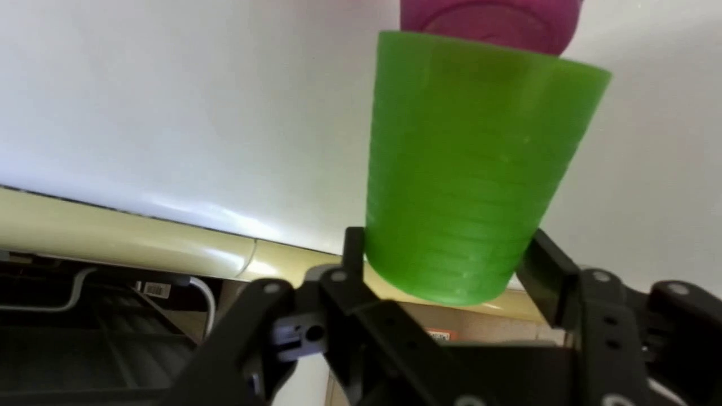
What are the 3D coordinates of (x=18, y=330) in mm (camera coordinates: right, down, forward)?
(-162, 59, 195)

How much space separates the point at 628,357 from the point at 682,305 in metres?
0.04

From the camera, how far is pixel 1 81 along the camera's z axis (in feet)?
0.41

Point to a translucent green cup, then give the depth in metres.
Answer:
(467, 170), 0.099 metres

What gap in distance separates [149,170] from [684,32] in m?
0.26

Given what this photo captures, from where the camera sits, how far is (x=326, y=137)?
7.98 inches

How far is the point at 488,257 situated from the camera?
0.378 feet

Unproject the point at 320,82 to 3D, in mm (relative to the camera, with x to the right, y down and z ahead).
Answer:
(-21, -59, 197)

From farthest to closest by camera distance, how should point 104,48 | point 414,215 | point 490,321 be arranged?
point 490,321 → point 104,48 → point 414,215

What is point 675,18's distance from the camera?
0.20 m

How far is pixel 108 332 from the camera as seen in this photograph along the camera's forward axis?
21.8 centimetres

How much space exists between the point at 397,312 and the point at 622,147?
216 millimetres

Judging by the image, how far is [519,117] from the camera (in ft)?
0.29

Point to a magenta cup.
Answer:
(496, 20)

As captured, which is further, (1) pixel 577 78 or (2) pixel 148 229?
(2) pixel 148 229

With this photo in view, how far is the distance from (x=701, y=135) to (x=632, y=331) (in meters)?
0.20

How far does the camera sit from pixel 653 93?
8.90 inches

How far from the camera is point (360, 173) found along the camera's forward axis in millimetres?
218

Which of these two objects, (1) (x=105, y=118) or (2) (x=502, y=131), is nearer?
(2) (x=502, y=131)
